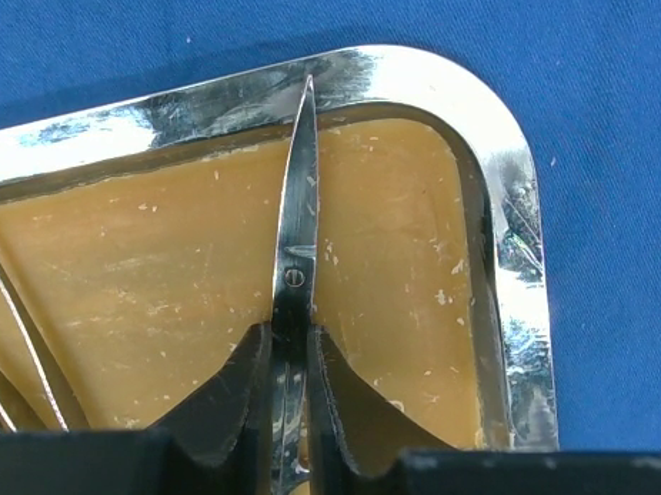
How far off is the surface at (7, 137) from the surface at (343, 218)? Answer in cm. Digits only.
8.1
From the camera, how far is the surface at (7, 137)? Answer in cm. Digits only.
12.6
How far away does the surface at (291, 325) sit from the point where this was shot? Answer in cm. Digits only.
14.4
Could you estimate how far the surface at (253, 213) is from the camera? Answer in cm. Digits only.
14.0
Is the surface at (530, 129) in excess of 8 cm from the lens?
Yes.
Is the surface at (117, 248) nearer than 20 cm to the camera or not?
Yes.
